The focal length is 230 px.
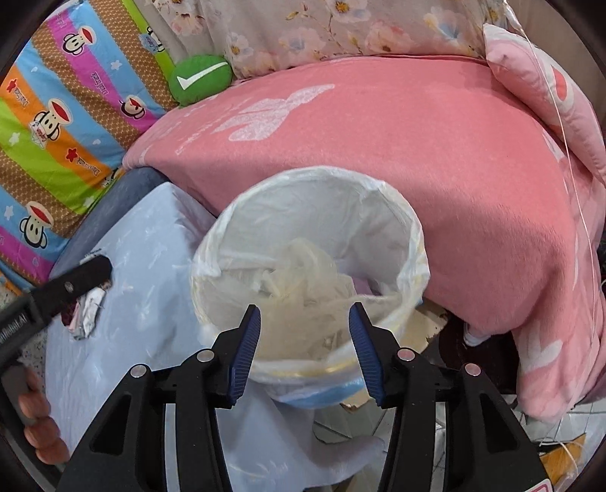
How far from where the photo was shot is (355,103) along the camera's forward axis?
0.35m

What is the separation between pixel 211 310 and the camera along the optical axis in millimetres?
229

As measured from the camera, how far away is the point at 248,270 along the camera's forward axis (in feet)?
1.09

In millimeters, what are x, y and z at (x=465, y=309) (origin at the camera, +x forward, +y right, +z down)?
(283, 239, 81)

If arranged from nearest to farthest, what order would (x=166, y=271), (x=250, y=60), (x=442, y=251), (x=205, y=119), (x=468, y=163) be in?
(x=468, y=163), (x=442, y=251), (x=166, y=271), (x=205, y=119), (x=250, y=60)

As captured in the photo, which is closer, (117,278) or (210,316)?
(210,316)

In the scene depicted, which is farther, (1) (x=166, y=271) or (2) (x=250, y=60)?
(2) (x=250, y=60)

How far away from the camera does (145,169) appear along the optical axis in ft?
2.32

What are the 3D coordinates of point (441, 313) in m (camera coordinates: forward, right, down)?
(0.382, 0.261, 0.111)

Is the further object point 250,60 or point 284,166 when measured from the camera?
point 250,60

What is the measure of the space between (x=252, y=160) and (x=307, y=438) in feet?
1.25

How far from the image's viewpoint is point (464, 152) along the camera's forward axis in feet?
0.70

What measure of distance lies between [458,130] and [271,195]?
11.14 inches

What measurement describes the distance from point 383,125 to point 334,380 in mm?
319

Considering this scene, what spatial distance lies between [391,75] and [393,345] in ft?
1.95

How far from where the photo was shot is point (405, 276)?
0.621ft

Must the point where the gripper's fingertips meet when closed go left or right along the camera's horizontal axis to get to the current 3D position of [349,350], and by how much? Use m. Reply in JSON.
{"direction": "right", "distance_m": 0.033}

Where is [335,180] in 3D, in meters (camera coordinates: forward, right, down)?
(0.279, 0.038, -0.091)

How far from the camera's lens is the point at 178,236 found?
13.52 inches

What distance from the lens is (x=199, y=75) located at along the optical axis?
861 mm

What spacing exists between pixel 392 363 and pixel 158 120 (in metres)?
1.37

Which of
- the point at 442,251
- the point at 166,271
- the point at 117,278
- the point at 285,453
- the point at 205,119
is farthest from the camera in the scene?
the point at 205,119

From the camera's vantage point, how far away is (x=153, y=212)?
431mm

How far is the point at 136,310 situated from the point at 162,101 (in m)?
1.21

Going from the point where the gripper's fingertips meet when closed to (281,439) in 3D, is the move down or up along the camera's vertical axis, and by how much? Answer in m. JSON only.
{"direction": "down", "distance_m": 0.115}

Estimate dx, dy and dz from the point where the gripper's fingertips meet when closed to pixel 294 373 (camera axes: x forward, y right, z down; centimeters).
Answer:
(3.3, -0.9, 5.3)

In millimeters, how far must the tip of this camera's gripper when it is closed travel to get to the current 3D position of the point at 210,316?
133
